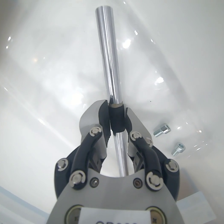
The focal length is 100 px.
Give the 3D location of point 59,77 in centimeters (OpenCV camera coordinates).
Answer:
(-6.4, -4.1, 12.2)

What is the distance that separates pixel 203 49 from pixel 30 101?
221mm

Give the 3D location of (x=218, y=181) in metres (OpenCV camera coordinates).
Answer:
(0.234, 0.153, 0.197)

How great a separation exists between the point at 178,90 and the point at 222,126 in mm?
96

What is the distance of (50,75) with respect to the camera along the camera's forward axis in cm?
12.1

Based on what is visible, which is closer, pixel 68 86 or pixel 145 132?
pixel 145 132

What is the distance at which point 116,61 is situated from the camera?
0.347 feet

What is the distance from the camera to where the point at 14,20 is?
98 mm

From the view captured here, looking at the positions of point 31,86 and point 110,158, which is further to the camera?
point 110,158

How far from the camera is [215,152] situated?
0.508ft

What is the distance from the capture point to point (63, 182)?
0.208 feet

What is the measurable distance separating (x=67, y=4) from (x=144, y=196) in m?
0.169

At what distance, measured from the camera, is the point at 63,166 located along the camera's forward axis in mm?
70

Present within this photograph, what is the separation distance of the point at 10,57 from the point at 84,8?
0.346 feet

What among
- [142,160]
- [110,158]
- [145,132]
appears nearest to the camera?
[142,160]

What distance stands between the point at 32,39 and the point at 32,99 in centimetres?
7.3

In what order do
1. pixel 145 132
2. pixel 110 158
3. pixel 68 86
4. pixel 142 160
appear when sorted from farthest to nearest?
pixel 110 158 → pixel 68 86 → pixel 145 132 → pixel 142 160

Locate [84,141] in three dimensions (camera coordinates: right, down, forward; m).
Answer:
(-0.023, 0.024, 0.082)

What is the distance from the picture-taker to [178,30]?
0.310ft

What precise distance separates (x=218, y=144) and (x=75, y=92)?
22.7 centimetres

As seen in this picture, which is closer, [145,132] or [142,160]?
[142,160]

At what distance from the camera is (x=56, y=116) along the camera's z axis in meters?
0.144

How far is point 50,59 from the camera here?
4.47 inches
